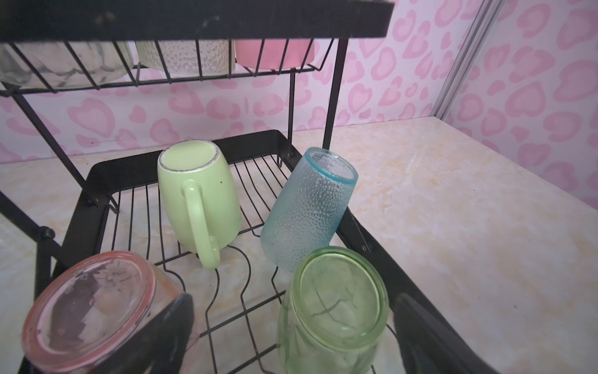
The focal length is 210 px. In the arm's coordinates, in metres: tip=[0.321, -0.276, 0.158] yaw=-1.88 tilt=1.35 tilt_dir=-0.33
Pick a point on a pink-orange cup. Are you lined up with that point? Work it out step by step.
Pink-orange cup: pixel (87, 311)
Spot straight below the gripper: below the image
Offset right in the image ≈ -0.119 m
Offset up in the image ≈ 0.014 m
Image right, in the arm's axes = (cos(yaw), sin(yaw)) = (cos(-1.88), sin(-1.88)) = (-0.304, -0.953)
Image up, in the arm's axes = (-sin(yaw), cos(yaw)) = (0.953, -0.304)
Move = offset right × image right + offset up × image up = -0.119 × (-0.304, -0.953) + 0.014 × (0.953, -0.304) = (0.050, 0.109) m
Target = tip + move = (0.321, -0.276) + (0.050, 0.109) = (0.371, -0.167) m
Length of the move = √(0.050² + 0.109²) = 0.120 m
Lined up (within 0.02 m)? 0.120 ≥ 0.02, so no
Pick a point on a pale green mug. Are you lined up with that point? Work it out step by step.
Pale green mug: pixel (201, 194)
Spot straight below the gripper: below the image
Offset right in the image ≈ -0.081 m
Offset up in the image ≈ 0.111 m
Image right, in the arm's axes = (cos(yaw), sin(yaw)) = (cos(-1.88), sin(-1.88)) = (-0.304, -0.953)
Image up, in the arm's axes = (-sin(yaw), cos(yaw)) = (0.953, -0.304)
Move = offset right × image right + offset up × image up = -0.081 × (-0.304, -0.953) + 0.111 × (0.953, -0.304) = (0.130, 0.043) m
Target = tip + move = (0.321, -0.276) + (0.130, 0.043) = (0.451, -0.233) m
Length of the move = √(0.130² + 0.043²) = 0.137 m
Lined up (within 0.02 m)? 0.137 ≥ 0.02, so no
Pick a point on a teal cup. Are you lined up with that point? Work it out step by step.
Teal cup: pixel (307, 207)
Spot straight below the gripper: below the image
Offset right in the image ≈ 0.021 m
Offset up in the image ≈ 0.102 m
Image right, in the arm's axes = (cos(yaw), sin(yaw)) = (cos(-1.88), sin(-1.88)) = (-0.304, -0.953)
Image up, in the arm's axes = (-sin(yaw), cos(yaw)) = (0.953, -0.304)
Move = offset right × image right + offset up × image up = 0.021 × (-0.304, -0.953) + 0.102 × (0.953, -0.304) = (0.091, -0.051) m
Target = tip + move = (0.321, -0.276) + (0.091, -0.051) = (0.412, -0.327) m
Length of the move = √(0.091² + (-0.051)²) = 0.104 m
Lined up (within 0.02 m)? 0.104 ≥ 0.02, so no
